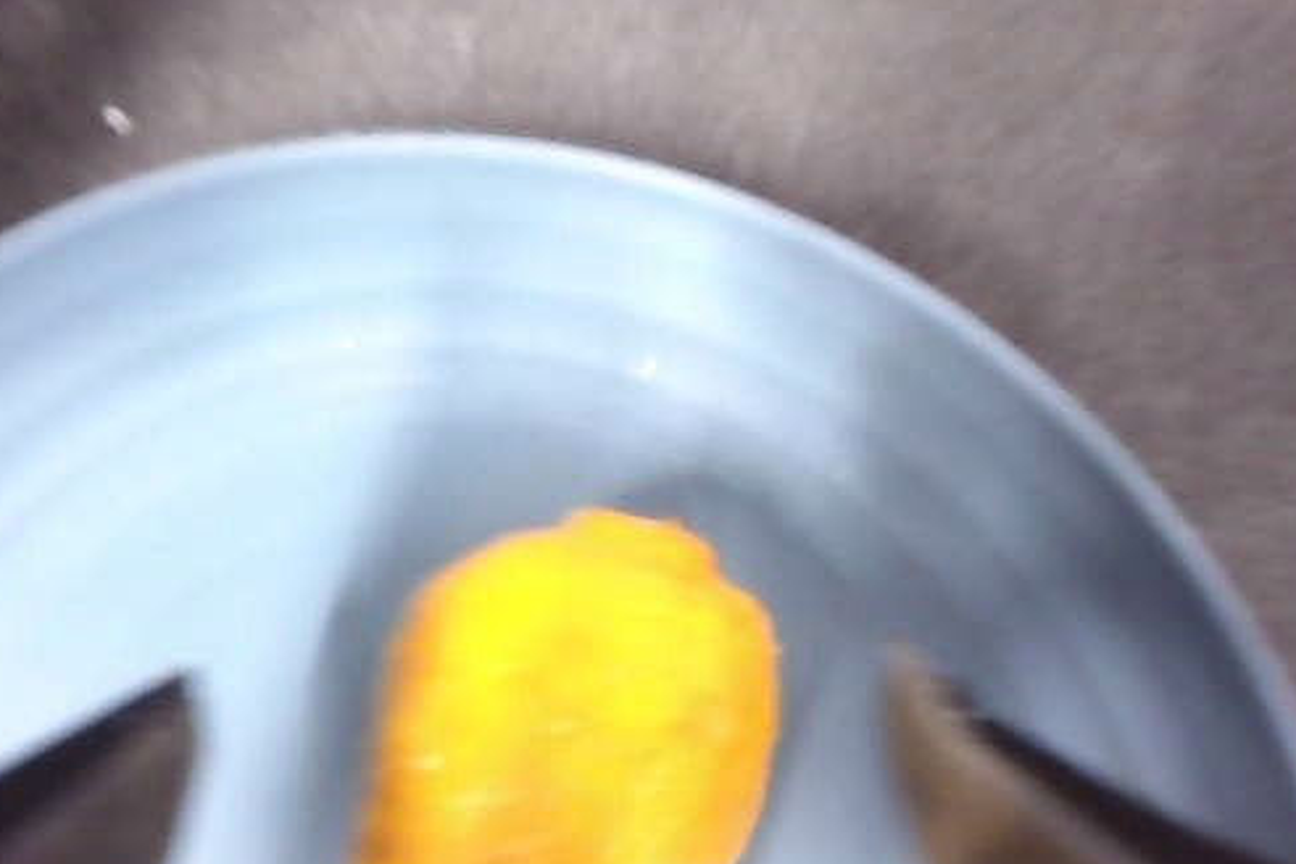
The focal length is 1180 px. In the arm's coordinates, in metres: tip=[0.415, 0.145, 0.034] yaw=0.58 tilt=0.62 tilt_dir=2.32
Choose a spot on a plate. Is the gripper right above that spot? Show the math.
Plate: pixel (346, 367)
Where the gripper would land: (549, 700)
Offset right in the picture ≈ -0.027 m
Offset up in the picture ≈ 0.041 m
Picture right, in the arm's axes = (cos(yaw), sin(yaw)) = (cos(0.58), sin(0.58)) = (0.836, 0.548)
Picture up, in the arm's axes = (-sin(yaw), cos(yaw)) = (-0.548, 0.836)
Move = offset right × picture right + offset up × picture up = -0.027 × (0.836, 0.548) + 0.041 × (-0.548, 0.836) = (-0.045, 0.019) m
Target = tip + move = (0.415, 0.145) + (-0.045, 0.019) = (0.370, 0.164) m
Length of the move = √((-0.045)² + 0.019²) = 0.049 m
Lined up (within 0.02 m)? 0.049 ≥ 0.02, so no
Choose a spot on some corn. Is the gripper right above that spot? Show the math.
Corn: pixel (570, 815)
Where the gripper would land: (549, 700)
Offset right in the picture ≈ 0.005 m
Offset up in the picture ≈ -0.011 m
Picture right, in the arm's axes = (cos(yaw), sin(yaw)) = (cos(0.58), sin(0.58)) = (0.836, 0.548)
Picture up, in the arm's axes = (-sin(yaw), cos(yaw)) = (-0.548, 0.836)
Move = offset right × picture right + offset up × picture up = 0.005 × (0.836, 0.548) + (-0.011) × (-0.548, 0.836) = (0.010, -0.006) m
Target = tip + move = (0.415, 0.145) + (0.010, -0.006) = (0.425, 0.139) m
Length of the move = √(0.010² + (-0.006)²) = 0.012 m
Lined up (within 0.02 m)? 0.012 < 0.02, so yes
